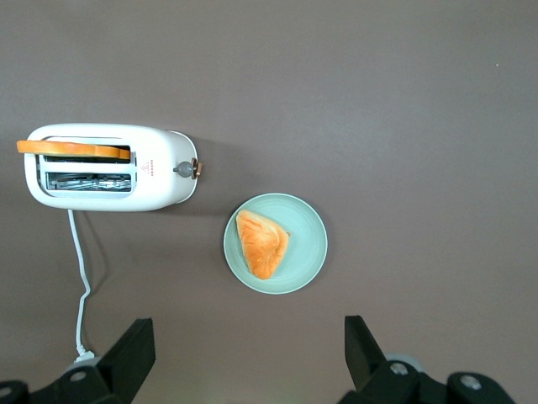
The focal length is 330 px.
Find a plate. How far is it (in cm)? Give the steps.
Pixel: (288, 210)
Edge pixels: (224, 244), (327, 244)
Size in the image = 327 - 224 = 103 px
Real size ≈ 20.1 cm
Depth = focal length × real size / size in the image = 330 × 20.1 / 103 = 64.4 cm
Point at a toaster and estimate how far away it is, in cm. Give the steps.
Pixel: (157, 176)
Edge pixels: (112, 124), (112, 210)
Size in the image = 210 - 124 = 86 px
Real size ≈ 12.7 cm
Depth = focal length × real size / size in the image = 330 × 12.7 / 86 = 48.7 cm
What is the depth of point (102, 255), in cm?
65.4
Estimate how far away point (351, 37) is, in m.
0.597
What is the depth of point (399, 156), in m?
0.622
